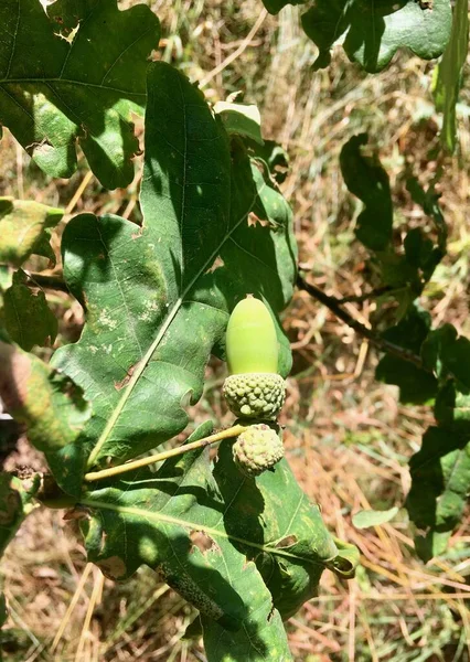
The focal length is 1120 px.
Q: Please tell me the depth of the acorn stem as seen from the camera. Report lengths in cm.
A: 28.9
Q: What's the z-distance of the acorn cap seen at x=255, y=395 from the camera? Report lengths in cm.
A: 28.8
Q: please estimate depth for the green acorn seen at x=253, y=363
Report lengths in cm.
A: 29.5
